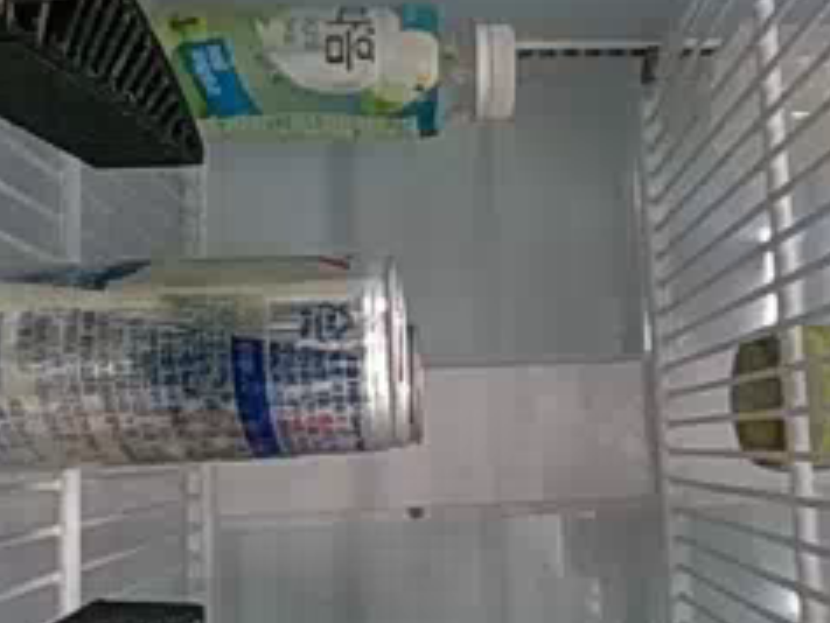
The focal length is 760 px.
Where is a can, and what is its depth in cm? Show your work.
Position in the image: (218, 358)
Edges: (130, 263), (138, 462)
Apparent span = √((138 − 130)² + (462 − 263)²) = 199 px
Real span ≈ 5.0 cm
Distance = focal length × real span / apparent span = 760 × 5.0 / 199 = 19.1 cm
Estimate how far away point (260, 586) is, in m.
0.463
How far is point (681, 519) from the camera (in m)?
0.449
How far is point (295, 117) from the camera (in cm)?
32.9
